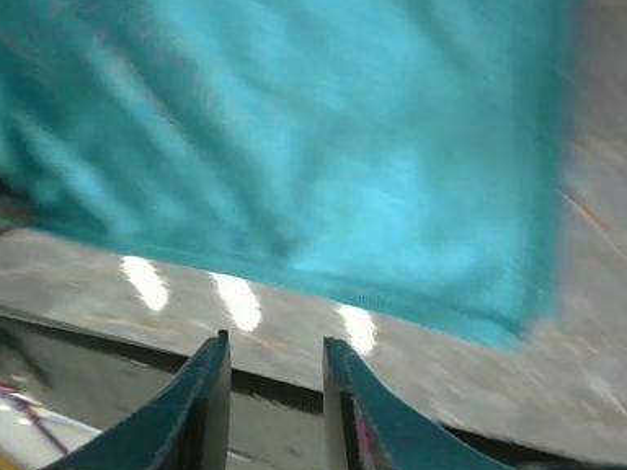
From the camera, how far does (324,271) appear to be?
233mm

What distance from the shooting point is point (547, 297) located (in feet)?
0.630

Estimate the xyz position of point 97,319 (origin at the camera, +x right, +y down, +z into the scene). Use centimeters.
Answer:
(-12.6, 4.9, 36.4)

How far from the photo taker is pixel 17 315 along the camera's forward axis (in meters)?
0.425

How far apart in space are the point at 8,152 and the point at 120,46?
110 mm

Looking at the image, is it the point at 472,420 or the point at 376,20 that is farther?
the point at 472,420

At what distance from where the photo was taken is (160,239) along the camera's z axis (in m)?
0.271

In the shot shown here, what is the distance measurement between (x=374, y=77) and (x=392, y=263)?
68mm

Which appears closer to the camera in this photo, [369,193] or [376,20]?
[376,20]

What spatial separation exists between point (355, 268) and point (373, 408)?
0.128 metres

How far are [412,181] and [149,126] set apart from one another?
0.097 meters

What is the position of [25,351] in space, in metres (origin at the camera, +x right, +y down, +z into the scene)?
(-0.213, 0.086, 0.458)

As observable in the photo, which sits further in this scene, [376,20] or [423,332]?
[423,332]

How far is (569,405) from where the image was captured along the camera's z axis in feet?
0.726

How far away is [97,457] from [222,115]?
0.466ft

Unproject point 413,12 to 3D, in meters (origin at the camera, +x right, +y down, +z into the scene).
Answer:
(0.023, -0.052, 0.151)

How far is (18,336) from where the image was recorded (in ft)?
1.467

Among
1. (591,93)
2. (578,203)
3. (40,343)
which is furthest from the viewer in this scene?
(40,343)

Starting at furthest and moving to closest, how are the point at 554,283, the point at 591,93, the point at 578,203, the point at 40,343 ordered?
the point at 40,343 → the point at 554,283 → the point at 578,203 → the point at 591,93

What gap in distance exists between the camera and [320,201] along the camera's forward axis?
0.209m

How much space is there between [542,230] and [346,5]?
0.260ft

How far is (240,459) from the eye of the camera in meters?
0.398

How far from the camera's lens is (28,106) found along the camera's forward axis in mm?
250
